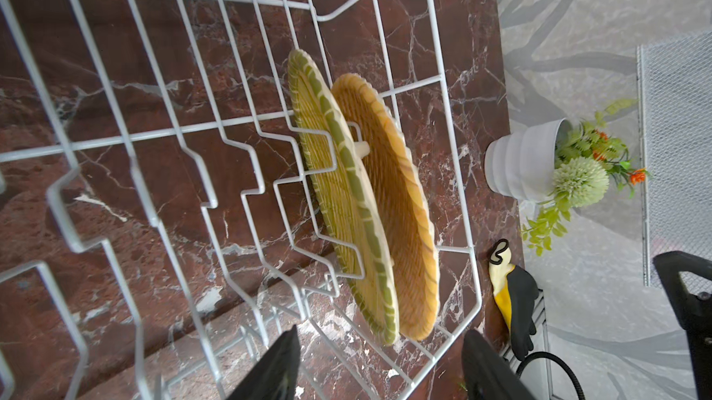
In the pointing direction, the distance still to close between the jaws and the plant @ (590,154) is 309 mm.
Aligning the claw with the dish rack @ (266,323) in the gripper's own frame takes 100 mm left and 119 mm down.
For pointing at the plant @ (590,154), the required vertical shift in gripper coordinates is down.
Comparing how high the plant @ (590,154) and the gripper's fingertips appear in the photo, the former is higher.
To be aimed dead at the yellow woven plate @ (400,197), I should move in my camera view up.
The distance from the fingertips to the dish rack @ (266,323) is 186 mm.
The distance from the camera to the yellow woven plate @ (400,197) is 139 mm.
